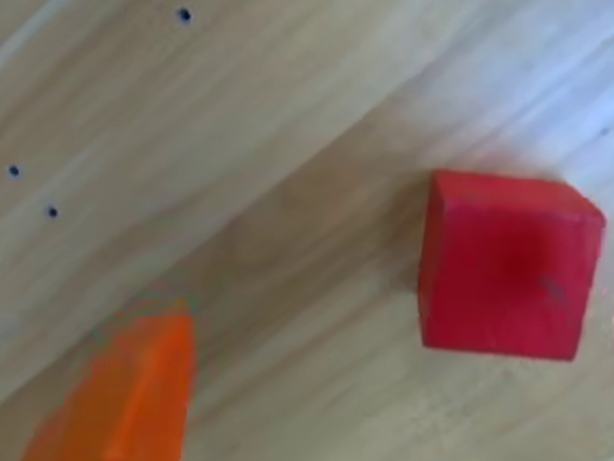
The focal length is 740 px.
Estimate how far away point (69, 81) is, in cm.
20.9
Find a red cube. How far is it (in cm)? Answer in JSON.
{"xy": [514, 245], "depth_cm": 18.0}
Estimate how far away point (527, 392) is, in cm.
23.9
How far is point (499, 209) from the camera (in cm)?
17.8
